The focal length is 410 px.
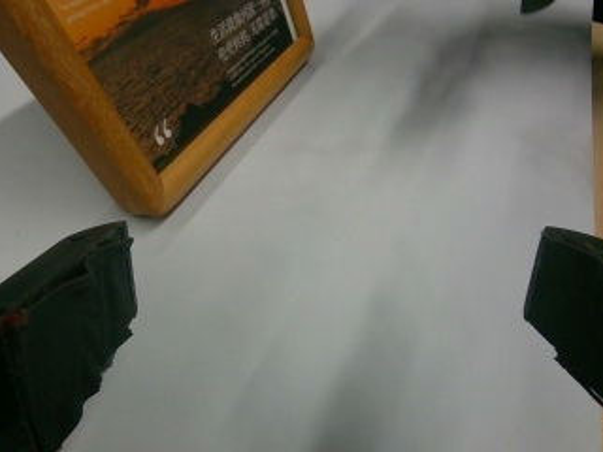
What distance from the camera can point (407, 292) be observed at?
171 millimetres

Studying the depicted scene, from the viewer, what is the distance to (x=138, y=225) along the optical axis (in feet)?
0.58

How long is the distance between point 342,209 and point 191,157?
7.4 centimetres

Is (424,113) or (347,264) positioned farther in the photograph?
(424,113)

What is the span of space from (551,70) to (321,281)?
261mm

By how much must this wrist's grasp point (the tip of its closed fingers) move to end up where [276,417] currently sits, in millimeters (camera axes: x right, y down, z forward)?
(-15, 56, 21)

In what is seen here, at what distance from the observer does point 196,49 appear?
0.609ft

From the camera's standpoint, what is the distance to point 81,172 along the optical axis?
19.3 centimetres

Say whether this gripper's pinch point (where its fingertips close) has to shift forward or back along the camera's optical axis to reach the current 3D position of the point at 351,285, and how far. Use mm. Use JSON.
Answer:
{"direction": "forward", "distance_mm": 57}

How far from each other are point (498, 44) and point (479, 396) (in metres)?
0.28

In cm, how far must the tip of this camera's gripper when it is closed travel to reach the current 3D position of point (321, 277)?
5.9

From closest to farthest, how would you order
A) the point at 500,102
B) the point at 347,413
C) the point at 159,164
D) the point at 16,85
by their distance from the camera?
1. the point at 347,413
2. the point at 159,164
3. the point at 16,85
4. the point at 500,102

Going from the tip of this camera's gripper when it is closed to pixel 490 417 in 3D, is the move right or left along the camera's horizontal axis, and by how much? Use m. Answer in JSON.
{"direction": "right", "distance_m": 0.059}

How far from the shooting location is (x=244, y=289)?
164 millimetres

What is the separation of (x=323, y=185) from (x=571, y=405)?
0.13m

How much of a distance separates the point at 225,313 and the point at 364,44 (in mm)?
233

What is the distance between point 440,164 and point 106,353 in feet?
0.64

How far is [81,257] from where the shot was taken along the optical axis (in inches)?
2.72

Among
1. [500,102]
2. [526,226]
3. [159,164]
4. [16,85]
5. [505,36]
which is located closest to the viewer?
[159,164]

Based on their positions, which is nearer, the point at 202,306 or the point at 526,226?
the point at 202,306

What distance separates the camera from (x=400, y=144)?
232 millimetres

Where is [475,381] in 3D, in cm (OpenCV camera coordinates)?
(6.4, 5.7, 15.1)

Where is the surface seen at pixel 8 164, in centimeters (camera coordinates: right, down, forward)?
(-14.0, -2.9, 19.1)

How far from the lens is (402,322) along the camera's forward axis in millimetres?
162

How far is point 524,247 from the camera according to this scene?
194 mm

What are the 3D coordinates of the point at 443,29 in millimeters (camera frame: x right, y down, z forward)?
(114, -158, 329)

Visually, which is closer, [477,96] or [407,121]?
[407,121]
